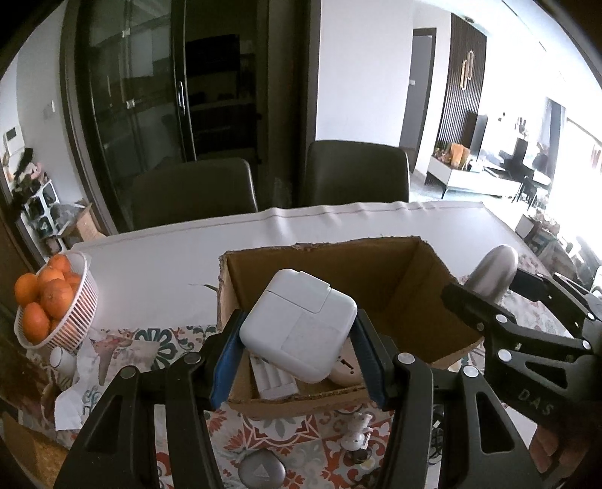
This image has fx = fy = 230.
Q1. Is the open cardboard box at x=398, y=275 sitting left or right of the white square power adapter at x=297, y=324 in the photo?
A1. right

Q2. Hey, can you tell me if the white square power adapter at x=297, y=324 is wider than 3 cm? (Y/N)
A2. Y

Q3. Does sliding the white square power adapter at x=297, y=324 across to the open cardboard box at x=398, y=275 bring it closer to the camera or take it farther from the camera?
A3. farther

